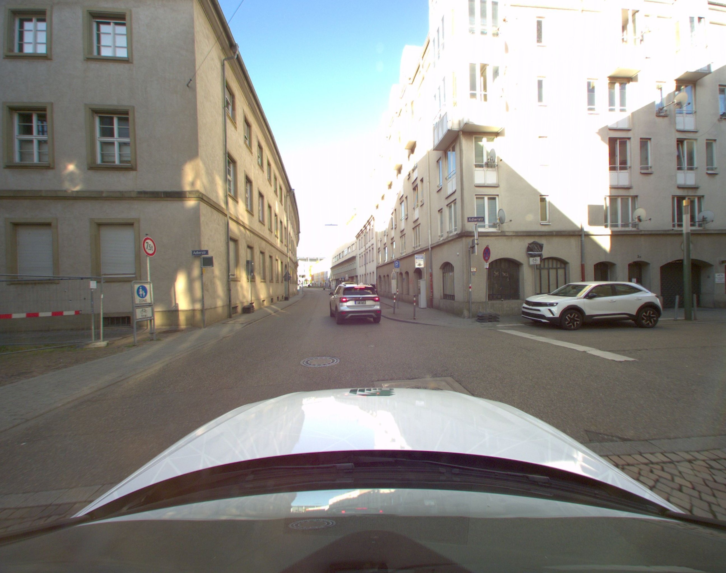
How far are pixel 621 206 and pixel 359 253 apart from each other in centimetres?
3601

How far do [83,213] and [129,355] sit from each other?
7592 millimetres

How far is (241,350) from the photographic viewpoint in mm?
6521

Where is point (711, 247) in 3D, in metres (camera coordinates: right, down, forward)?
(16.18, -1.76, 12.82)

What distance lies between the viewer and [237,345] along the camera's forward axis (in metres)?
7.13

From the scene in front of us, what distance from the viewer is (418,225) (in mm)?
17693

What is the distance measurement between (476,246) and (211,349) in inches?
367

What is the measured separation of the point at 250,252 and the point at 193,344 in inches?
433

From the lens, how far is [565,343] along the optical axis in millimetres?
6369

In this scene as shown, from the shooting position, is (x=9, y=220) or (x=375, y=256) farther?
(x=375, y=256)

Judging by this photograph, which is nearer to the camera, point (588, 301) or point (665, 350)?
point (665, 350)

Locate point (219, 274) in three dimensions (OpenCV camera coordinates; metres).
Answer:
(-6.71, -0.46, 12.29)

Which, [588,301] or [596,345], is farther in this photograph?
[588,301]

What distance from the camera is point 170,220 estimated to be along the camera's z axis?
10.5 meters

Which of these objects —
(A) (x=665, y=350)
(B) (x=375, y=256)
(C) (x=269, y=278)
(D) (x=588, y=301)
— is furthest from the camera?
(B) (x=375, y=256)

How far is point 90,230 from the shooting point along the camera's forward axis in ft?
33.5

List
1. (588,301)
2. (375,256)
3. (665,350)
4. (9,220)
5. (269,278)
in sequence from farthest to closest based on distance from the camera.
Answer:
(375,256), (269,278), (9,220), (588,301), (665,350)

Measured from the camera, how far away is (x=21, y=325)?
32.8 feet

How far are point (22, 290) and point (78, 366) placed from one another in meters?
8.16

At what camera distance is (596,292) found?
8833 mm

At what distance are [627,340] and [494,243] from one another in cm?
615

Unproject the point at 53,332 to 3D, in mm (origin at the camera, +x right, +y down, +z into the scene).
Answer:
(-11689, 1741, 10110)

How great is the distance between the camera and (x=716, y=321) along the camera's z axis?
9.43 m
